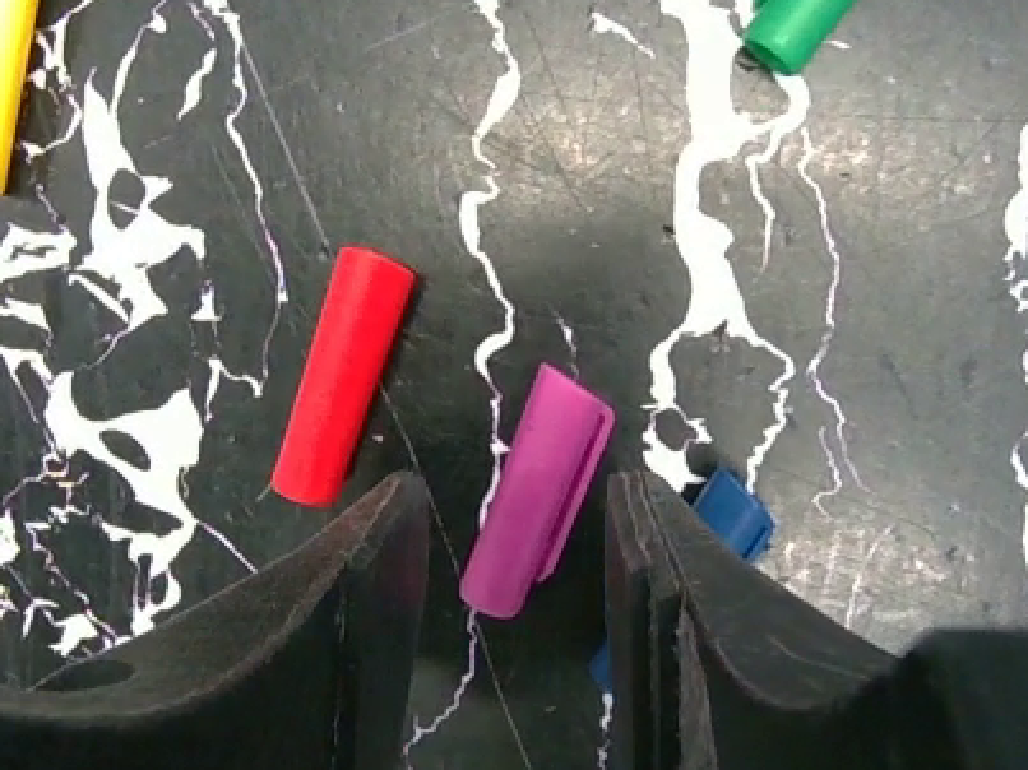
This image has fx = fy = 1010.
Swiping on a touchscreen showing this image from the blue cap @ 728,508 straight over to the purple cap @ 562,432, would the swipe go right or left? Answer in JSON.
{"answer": "left"}
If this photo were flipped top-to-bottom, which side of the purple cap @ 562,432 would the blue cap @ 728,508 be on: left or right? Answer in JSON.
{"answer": "right"}
